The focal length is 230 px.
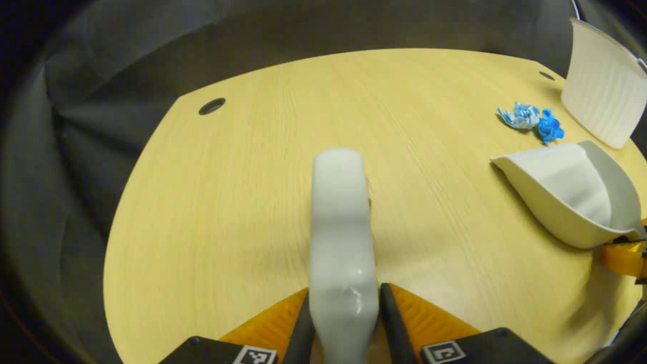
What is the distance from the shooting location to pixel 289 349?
7.1cm

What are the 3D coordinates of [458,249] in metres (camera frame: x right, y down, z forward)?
(0.111, 0.064, 0.159)

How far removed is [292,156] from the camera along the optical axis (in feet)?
0.83

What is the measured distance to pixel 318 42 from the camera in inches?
17.93

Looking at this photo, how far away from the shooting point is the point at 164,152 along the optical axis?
12.12 inches

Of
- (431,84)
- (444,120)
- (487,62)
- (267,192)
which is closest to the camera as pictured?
(267,192)

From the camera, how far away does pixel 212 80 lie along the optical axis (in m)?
0.47

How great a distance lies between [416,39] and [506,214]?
1.882 feet

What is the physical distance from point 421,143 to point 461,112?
11.2 centimetres

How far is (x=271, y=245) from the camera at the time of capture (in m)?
0.19

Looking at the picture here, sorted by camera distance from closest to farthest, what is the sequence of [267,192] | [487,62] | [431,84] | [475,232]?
1. [475,232]
2. [267,192]
3. [431,84]
4. [487,62]

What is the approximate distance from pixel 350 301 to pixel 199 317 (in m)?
0.15

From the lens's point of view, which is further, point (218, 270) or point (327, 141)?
point (327, 141)

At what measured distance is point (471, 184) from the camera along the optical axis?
198 mm

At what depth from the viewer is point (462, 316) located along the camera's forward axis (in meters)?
0.12

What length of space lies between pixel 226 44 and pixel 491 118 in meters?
0.55

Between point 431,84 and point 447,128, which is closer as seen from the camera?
point 447,128

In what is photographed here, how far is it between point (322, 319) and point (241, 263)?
10.6 cm

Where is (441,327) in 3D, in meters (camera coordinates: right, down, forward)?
(0.054, 0.078, 0.077)

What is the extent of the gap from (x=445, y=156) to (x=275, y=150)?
0.640 ft

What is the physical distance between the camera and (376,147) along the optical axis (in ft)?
0.81

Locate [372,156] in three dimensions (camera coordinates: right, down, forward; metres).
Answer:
(0.052, -0.031, 0.239)
